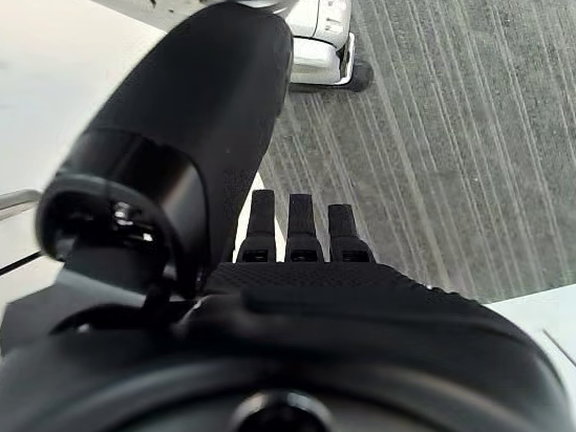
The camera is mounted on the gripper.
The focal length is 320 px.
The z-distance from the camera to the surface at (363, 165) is 57.5 centimeters.
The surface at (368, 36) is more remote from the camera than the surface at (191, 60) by 45.1 centimeters.
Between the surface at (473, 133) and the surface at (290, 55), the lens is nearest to the surface at (290, 55).
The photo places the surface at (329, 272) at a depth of 8.9 centimeters.
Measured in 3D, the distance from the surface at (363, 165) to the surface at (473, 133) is 18.3 centimeters.
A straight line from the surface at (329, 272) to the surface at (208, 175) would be 4.4 centimeters long.
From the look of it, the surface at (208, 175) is 6.6 centimeters from the camera.
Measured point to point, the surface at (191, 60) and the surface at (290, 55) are 5.0 centimeters apart.
